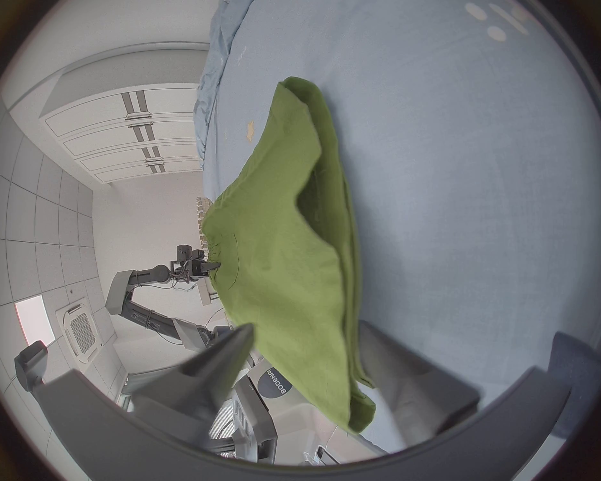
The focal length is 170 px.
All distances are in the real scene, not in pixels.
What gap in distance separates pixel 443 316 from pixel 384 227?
0.058 metres

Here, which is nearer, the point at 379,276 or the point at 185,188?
the point at 379,276

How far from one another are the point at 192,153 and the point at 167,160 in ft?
1.152

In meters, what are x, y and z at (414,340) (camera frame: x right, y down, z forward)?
(0.068, 0.059, 0.078)

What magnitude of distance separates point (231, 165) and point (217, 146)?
0.825 feet

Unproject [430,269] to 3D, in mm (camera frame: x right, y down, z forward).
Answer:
(65, 14, 69)

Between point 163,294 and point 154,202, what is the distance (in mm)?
1696

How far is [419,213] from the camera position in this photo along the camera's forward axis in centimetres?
7.1

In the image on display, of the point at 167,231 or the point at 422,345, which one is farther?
the point at 167,231

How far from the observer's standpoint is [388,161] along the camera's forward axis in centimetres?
7.9

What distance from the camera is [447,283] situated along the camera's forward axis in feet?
0.206

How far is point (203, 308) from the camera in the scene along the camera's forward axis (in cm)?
304.7

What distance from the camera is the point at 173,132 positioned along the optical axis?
1.211 meters

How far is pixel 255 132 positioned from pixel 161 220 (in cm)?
281.9

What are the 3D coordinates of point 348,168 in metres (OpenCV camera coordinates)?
(0.032, -0.047, 0.102)

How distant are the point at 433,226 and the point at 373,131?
6.2 cm

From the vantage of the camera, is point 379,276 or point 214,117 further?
point 214,117

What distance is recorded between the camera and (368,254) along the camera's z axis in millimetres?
101

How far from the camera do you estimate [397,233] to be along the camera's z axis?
0.083 metres

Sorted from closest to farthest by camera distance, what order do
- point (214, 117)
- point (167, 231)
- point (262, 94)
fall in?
point (262, 94) → point (214, 117) → point (167, 231)

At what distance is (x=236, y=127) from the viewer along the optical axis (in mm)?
295

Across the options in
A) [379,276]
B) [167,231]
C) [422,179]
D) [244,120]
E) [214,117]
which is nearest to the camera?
[422,179]

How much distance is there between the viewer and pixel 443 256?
6.4 cm
